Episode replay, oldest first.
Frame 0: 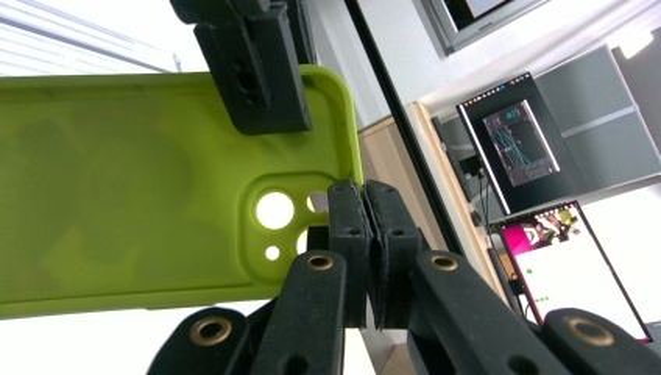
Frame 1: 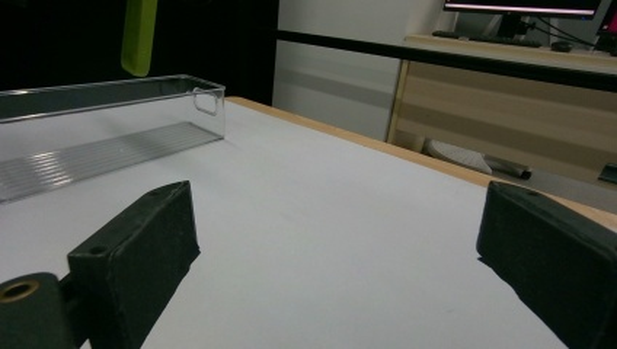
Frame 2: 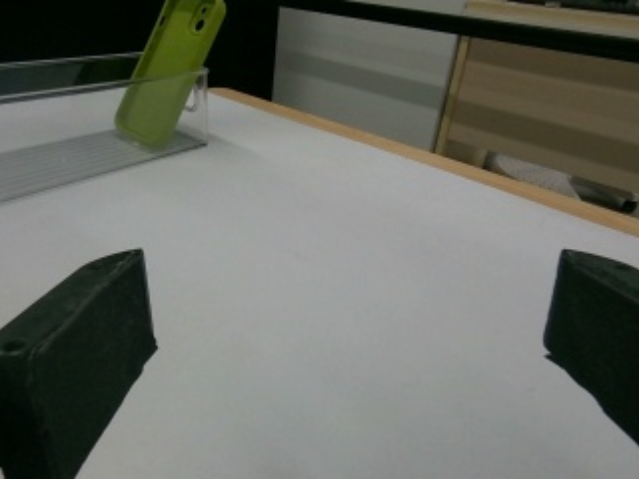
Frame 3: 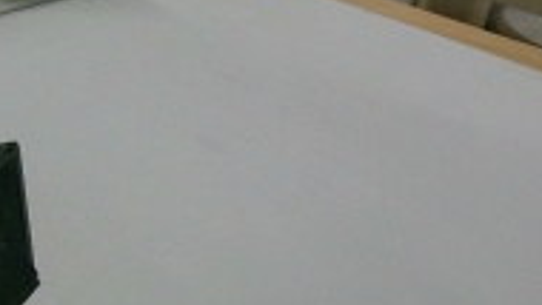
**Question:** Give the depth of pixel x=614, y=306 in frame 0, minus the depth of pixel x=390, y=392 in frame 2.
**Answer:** 1196mm.

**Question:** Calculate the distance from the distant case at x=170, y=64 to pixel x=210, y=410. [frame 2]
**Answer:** Approximately 349mm.

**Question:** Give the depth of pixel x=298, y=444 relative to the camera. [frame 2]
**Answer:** Approximately 173mm.

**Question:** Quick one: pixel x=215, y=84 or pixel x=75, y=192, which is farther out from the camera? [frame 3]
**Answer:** Pixel x=215, y=84.

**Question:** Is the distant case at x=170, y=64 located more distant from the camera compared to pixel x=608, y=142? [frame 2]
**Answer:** No.

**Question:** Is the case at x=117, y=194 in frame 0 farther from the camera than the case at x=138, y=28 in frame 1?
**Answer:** No.

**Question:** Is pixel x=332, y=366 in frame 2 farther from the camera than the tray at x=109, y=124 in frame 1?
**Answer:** No.

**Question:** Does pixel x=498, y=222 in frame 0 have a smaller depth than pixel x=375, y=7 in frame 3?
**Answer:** No.

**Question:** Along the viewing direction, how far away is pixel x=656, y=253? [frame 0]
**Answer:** Approximately 1991mm.

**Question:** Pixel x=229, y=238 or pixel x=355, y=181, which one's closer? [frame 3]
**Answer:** Pixel x=229, y=238.

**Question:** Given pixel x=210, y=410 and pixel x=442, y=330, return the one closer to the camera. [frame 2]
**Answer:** Pixel x=210, y=410.

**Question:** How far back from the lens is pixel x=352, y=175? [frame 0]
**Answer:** Approximately 101mm.

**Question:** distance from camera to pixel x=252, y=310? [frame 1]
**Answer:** Approximately 201mm.

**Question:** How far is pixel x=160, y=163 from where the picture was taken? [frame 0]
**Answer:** Approximately 101mm.

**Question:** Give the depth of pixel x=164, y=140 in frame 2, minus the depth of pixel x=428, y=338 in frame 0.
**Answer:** 332mm.

